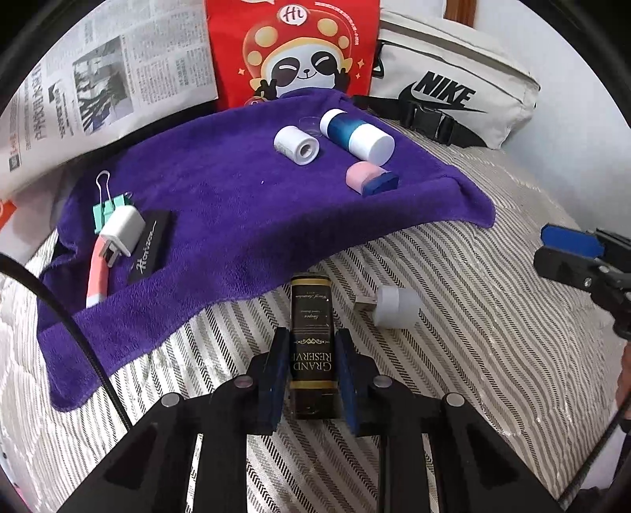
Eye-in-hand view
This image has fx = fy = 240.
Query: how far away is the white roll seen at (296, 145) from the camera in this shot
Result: The camera is 0.184 m from the white roll seen at (296, 145).
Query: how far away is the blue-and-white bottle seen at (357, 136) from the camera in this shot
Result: The camera is 0.189 m from the blue-and-white bottle seen at (357, 136).
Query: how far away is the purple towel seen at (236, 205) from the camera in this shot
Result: The camera is 0.174 m from the purple towel seen at (236, 205).
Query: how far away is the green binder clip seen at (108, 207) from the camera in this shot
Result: The camera is 0.155 m from the green binder clip seen at (108, 207).
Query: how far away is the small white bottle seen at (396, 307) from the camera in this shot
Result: The camera is 0.116 m from the small white bottle seen at (396, 307).
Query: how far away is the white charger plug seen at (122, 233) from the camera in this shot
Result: The camera is 0.133 m from the white charger plug seen at (122, 233).
